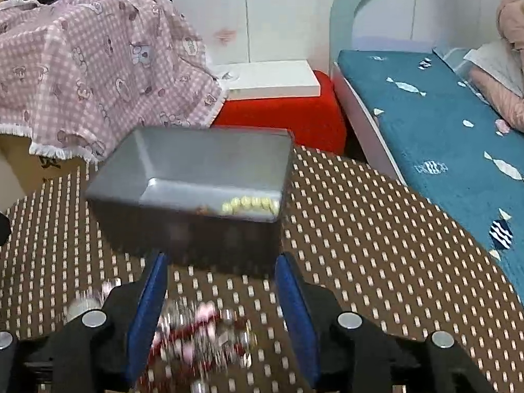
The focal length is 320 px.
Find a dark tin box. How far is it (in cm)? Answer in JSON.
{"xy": [184, 181], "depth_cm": 31.2}
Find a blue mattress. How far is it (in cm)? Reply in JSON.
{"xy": [445, 144], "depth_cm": 75.5}
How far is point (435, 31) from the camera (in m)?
1.179
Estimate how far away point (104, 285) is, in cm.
23.6
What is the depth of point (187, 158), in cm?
29.1
